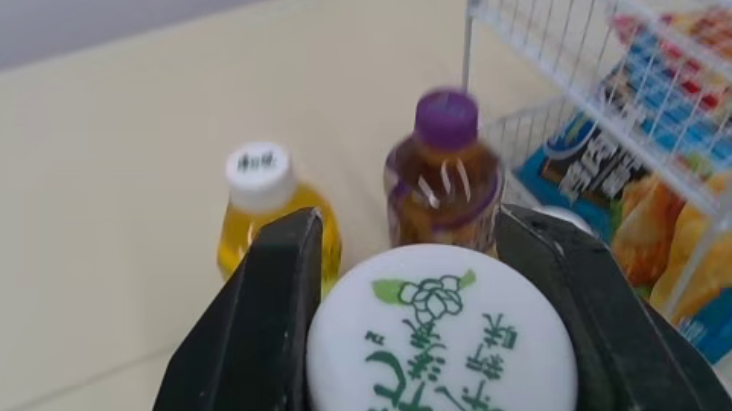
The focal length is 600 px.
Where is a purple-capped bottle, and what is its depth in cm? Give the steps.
Pixel: (443, 177)
Opposite edges: (385, 164), (502, 173)
Apparent size = √((502 − 385)² + (173 − 164)²) = 117 px
Physical size ≈ 5.9 cm
Distance = focal length × physical size / apparent size = 600 × 5.9 / 117 = 30.3 cm
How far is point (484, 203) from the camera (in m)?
0.296
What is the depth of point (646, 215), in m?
0.323
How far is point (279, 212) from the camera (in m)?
0.268
